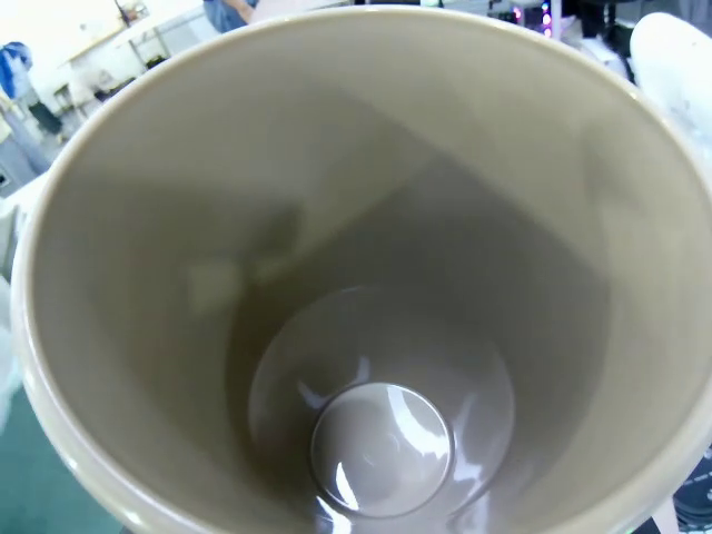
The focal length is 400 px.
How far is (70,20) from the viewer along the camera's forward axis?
97.05 inches

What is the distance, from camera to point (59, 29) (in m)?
2.492

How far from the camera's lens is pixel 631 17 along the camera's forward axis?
5.098 ft

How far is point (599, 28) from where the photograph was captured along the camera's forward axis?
5.275 feet

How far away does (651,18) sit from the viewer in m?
0.364

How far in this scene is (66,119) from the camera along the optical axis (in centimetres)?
337.2

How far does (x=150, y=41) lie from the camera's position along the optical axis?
8.255 ft

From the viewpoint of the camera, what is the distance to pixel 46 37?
8.216 ft

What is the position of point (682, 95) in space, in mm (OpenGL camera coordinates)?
(424, 231, -361)

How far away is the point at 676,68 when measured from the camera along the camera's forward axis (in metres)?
0.353
